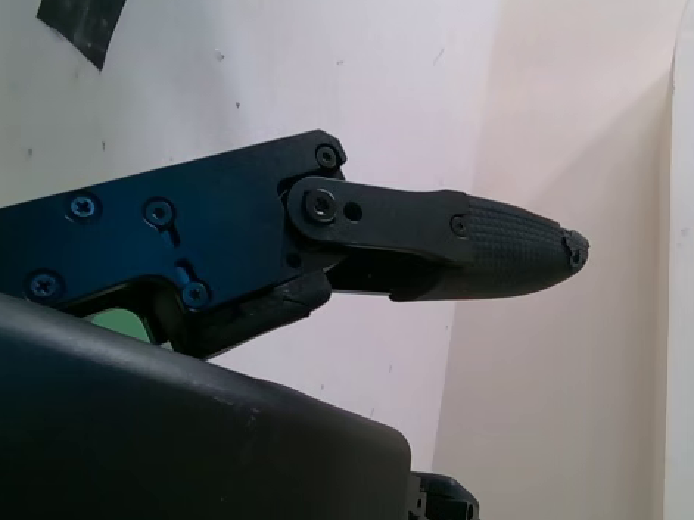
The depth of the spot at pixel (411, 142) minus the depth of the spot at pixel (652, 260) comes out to -294 mm.
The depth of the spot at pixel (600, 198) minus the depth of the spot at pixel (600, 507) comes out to 165 mm.
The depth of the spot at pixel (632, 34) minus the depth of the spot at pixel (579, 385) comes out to 188 mm.
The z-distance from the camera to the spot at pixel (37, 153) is 204 mm.
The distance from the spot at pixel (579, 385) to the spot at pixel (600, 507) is 165 mm.
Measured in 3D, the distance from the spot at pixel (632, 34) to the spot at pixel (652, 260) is 409 mm.
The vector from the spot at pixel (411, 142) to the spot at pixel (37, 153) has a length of 407 mm.
